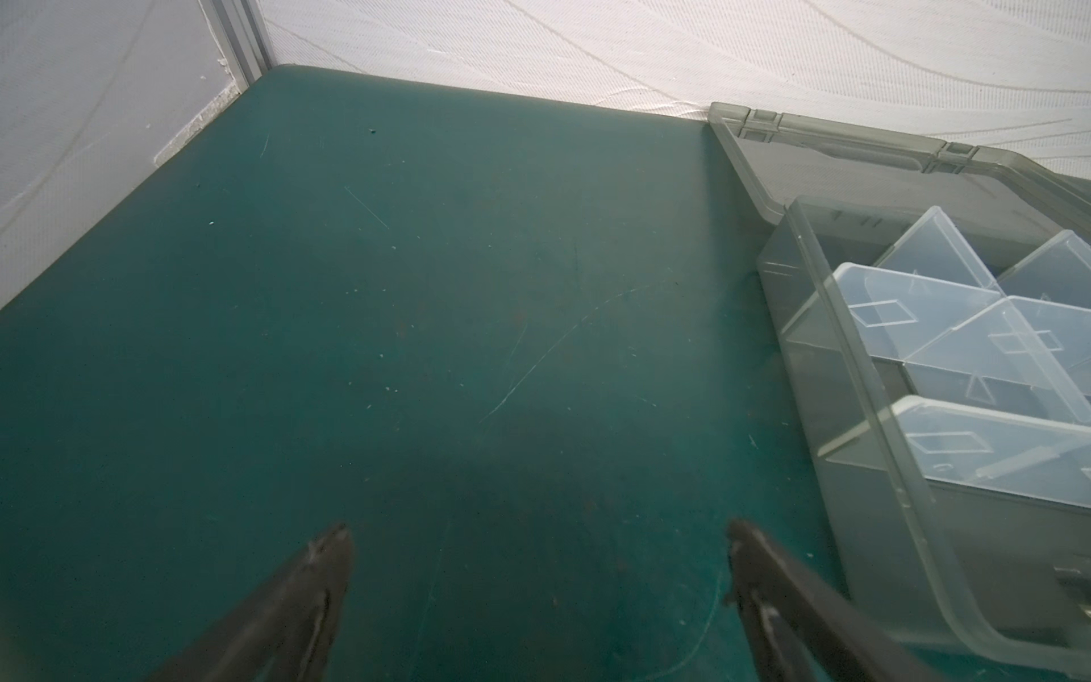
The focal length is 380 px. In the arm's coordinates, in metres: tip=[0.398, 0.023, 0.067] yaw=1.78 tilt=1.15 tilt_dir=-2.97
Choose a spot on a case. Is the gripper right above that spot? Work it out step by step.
Case: at (874, 472)
Spot straight below the gripper: (521, 586)
Gap right in the picture: about 0.130 m
Gap up in the picture: about 0.031 m
Picture right, in the arm's axes = (cos(yaw), sin(yaw)) = (cos(1.78), sin(1.78)) = (-0.208, 0.978)
Picture up, in the arm's axes = (-sin(yaw), cos(yaw)) = (-0.978, -0.208)
Move = gap right * picture right + gap up * picture up = 0.130 * (-0.208, 0.978) + 0.031 * (-0.978, -0.208) = (-0.057, 0.121) m
Goal = tip + move = (0.398, 0.023) + (-0.057, 0.121) = (0.341, 0.144) m
Distance to move = sqrt((-0.057)^2 + 0.121^2) = 0.134 m
Lined up (within 0.02 m)? 0.134 >= 0.02, so no
